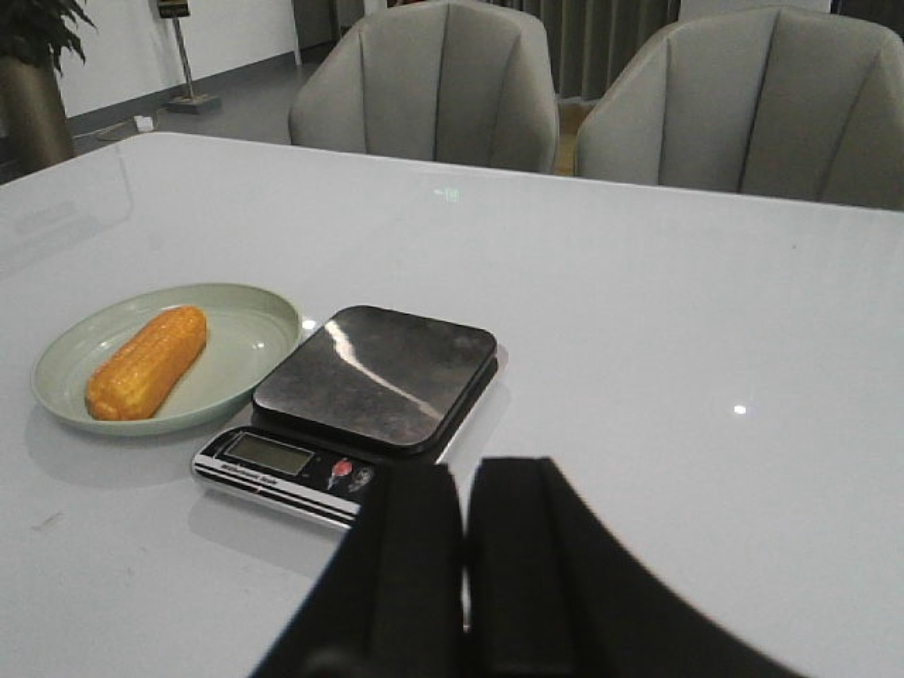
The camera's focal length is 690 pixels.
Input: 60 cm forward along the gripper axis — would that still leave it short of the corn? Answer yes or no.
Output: No.
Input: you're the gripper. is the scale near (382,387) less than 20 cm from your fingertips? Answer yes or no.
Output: No.
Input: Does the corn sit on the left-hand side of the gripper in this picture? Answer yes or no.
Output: Yes.
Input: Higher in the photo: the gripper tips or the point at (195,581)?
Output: The gripper tips.
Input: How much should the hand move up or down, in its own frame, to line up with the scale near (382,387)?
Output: Down: 13.4 cm.
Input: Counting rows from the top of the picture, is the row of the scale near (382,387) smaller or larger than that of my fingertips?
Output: Smaller.
